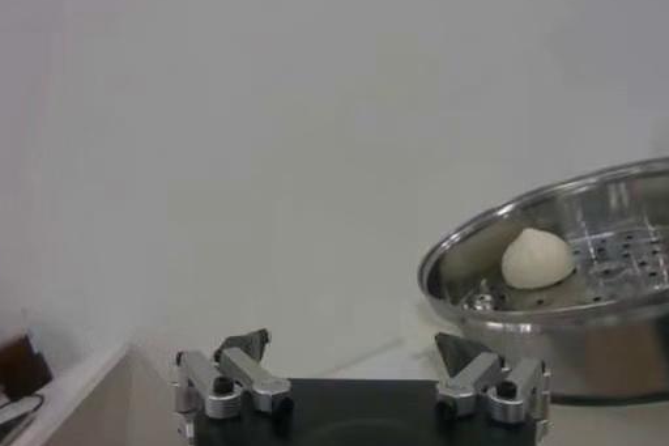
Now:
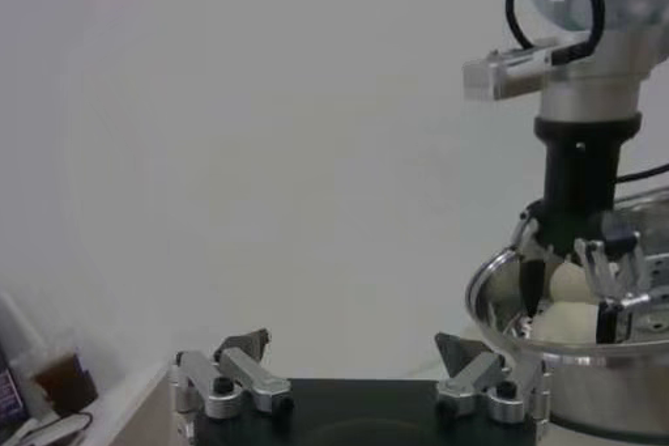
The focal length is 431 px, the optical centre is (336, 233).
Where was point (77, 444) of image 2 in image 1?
[26, 425]
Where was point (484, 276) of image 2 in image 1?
[437, 254]
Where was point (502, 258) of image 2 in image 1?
[456, 236]
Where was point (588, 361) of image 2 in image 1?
[529, 328]
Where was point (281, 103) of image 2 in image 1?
[243, 80]
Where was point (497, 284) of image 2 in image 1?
[450, 262]
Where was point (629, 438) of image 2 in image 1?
[563, 399]
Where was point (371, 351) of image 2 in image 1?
[333, 330]
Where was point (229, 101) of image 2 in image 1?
[189, 76]
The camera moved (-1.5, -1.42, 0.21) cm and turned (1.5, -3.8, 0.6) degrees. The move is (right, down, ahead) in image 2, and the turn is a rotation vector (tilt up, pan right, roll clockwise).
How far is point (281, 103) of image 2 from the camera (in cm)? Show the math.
In image 1: (243, 80)
Lens distortion: small
Without the rotation = (243, 80) rotated by (-1.5, 3.8, -0.6) degrees = (272, 95)
Parallax in x = 272 - 281 = -9 px, too small to triangulate
Depth by eye ≈ 69.2 cm
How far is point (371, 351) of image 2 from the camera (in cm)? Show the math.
In image 1: (333, 330)
Lens distortion: small
Without the rotation = (333, 330) rotated by (-1.5, 3.8, -0.6) degrees = (363, 342)
Parallax in y = 342 - 351 = -9 px, too small to triangulate
Depth by eye ≈ 75.9 cm
